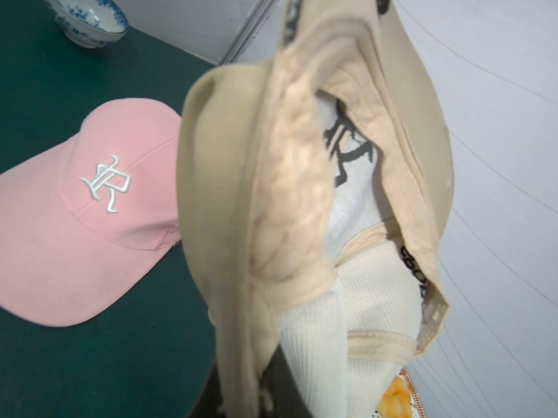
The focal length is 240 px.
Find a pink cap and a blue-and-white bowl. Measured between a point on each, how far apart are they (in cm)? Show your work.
Pink cap: at (59, 233), depth ≈ 23.5 cm
Blue-and-white bowl: at (93, 22), depth ≈ 41.2 cm
Offset across the image ≈ 33.4 cm
Depth offset = 41.2 − 23.5 = 17.7 cm
Distance = √(offset across the image² + depth offset²) = √(33.4² + 17.7²) = 37.8 cm
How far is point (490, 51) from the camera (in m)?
0.42
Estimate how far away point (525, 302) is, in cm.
40.4
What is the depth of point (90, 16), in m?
0.41
